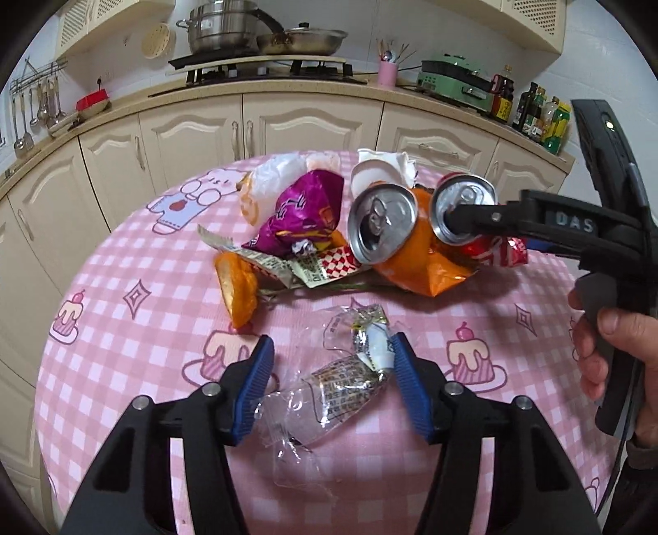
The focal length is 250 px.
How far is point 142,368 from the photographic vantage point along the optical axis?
0.111 meters

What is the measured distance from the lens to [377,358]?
0.388ft

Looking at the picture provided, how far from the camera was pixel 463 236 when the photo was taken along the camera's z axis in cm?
13.9

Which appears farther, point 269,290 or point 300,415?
point 269,290

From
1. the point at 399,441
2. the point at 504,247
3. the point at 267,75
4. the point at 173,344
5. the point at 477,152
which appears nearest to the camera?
the point at 399,441

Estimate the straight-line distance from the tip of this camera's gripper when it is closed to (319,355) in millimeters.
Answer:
12

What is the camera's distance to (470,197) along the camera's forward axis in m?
0.142

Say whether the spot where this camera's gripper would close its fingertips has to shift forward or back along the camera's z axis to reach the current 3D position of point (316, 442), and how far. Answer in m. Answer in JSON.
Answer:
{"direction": "back", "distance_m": 0.029}

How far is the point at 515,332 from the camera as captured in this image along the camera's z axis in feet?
0.509

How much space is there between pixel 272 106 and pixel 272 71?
31.0 cm

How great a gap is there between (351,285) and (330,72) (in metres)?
0.952

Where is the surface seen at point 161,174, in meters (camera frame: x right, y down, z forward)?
(-0.625, -0.373, 0.720)

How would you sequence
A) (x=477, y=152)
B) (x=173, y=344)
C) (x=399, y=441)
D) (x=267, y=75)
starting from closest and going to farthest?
(x=399, y=441) → (x=173, y=344) → (x=267, y=75) → (x=477, y=152)

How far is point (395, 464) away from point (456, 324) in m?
0.101

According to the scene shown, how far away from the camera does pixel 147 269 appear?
0.528ft

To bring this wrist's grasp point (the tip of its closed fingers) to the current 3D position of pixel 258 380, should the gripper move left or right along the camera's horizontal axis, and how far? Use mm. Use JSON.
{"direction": "left", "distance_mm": 29}

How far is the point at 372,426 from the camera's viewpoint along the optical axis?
0.359 feet

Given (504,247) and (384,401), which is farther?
(504,247)

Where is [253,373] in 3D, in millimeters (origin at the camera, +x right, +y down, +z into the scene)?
(-30, 37, 88)

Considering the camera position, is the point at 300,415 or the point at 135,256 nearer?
the point at 300,415

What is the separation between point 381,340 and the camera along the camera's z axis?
125 millimetres

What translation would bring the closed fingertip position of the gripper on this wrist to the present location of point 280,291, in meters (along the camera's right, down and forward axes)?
(-0.031, -0.025, 0.024)

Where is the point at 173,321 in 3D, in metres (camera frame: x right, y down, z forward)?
(-0.100, 0.029, 0.136)

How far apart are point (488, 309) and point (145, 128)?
101.6 centimetres

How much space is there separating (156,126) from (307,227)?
33.76 inches

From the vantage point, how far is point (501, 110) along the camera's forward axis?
71.4cm

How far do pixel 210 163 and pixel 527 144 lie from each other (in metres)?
1.094
